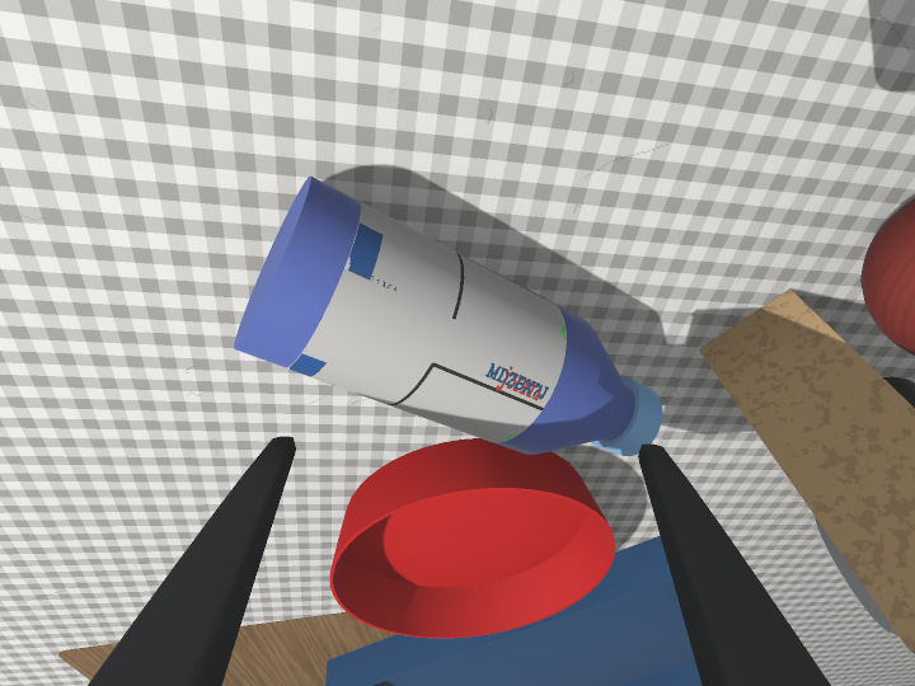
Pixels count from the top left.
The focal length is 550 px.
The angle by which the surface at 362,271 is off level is 49 degrees.
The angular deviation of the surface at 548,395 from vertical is 65 degrees.
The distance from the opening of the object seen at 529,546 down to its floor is 0.028 meters.
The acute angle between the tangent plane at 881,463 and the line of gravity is 0 degrees.
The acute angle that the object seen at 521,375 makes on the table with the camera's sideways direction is 33 degrees.
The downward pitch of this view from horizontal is 50 degrees.
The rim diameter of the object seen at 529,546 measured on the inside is 0.142 meters.
